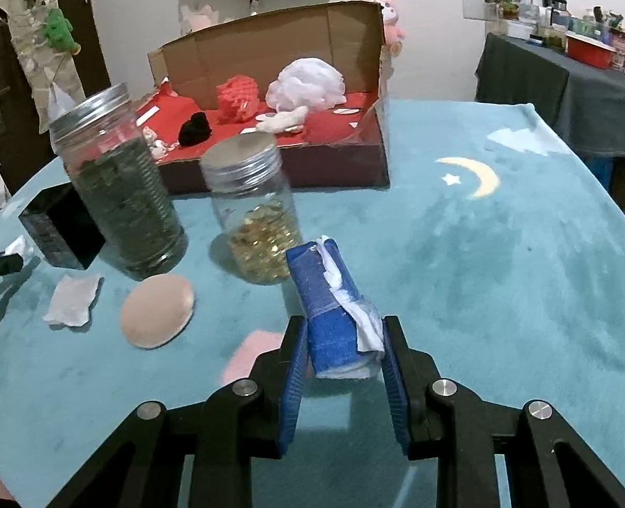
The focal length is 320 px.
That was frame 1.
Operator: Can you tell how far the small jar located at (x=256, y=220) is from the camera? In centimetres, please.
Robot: 16
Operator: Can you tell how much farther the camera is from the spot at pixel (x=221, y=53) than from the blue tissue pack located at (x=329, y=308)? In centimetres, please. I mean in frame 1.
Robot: 29
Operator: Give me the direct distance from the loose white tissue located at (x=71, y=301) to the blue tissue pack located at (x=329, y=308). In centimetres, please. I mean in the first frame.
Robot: 20
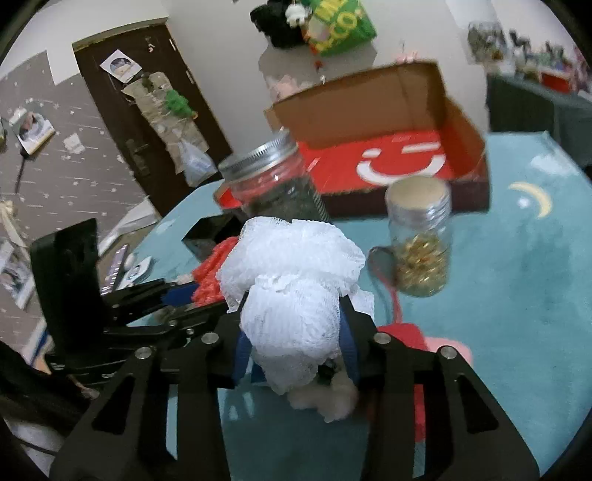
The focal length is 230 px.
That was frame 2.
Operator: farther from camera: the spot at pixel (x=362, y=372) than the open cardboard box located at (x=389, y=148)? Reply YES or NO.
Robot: NO
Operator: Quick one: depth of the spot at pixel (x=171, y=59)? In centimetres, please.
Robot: 114
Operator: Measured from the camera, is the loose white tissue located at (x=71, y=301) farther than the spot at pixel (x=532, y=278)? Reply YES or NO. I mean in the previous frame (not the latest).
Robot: YES
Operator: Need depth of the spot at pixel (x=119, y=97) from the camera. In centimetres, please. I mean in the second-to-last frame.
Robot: 14
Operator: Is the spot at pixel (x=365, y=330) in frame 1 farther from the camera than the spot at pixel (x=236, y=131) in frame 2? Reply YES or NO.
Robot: NO
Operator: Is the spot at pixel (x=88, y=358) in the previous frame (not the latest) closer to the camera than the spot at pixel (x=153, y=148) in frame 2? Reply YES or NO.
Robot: YES
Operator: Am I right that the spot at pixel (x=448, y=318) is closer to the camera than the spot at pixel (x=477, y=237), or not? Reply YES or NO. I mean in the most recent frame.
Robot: YES
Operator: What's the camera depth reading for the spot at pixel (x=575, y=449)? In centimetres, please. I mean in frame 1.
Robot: 4
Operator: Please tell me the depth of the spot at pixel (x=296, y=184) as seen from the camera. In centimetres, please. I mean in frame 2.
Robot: 14
